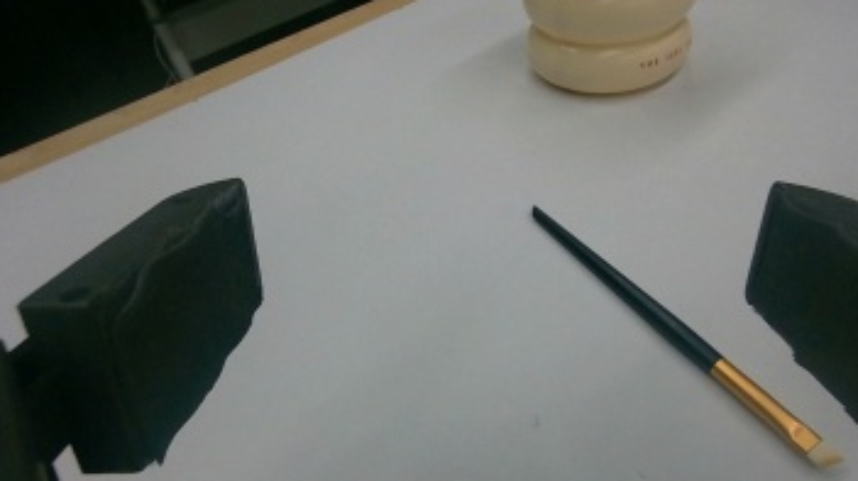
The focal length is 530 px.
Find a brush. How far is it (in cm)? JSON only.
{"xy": [668, 330], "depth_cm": 19.7}
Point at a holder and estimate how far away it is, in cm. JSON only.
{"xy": [609, 13], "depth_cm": 29.1}
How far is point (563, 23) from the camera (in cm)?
30.6
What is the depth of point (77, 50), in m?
1.707
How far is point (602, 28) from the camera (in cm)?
29.7
